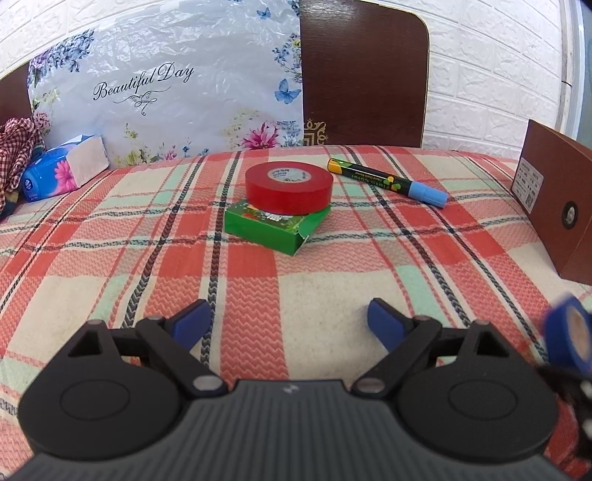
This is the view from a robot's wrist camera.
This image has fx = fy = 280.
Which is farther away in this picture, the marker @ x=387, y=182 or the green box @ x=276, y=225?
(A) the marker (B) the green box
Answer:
(A) the marker
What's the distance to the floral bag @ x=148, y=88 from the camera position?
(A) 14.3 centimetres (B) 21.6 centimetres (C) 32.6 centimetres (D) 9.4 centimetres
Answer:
(C) 32.6 centimetres
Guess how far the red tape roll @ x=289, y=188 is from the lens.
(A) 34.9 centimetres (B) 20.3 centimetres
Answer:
(B) 20.3 centimetres
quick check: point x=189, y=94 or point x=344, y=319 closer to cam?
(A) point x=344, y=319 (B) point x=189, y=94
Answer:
(A) point x=344, y=319
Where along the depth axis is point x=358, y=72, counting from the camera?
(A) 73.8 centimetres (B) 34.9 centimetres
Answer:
(B) 34.9 centimetres
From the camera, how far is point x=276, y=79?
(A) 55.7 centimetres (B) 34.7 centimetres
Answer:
(B) 34.7 centimetres
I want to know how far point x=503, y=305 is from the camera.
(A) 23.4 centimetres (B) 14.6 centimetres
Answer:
(B) 14.6 centimetres
